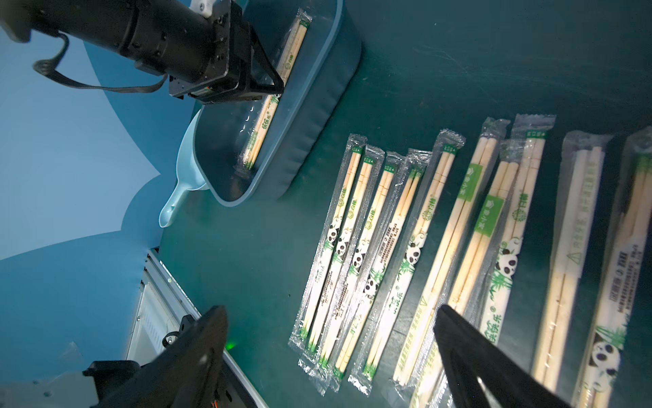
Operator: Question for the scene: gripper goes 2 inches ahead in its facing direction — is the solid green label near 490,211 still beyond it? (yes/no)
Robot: yes
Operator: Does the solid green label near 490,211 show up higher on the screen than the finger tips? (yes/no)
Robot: yes
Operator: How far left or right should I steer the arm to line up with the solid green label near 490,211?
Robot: 4.8 inches to the right
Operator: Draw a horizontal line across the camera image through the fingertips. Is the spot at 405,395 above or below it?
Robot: below
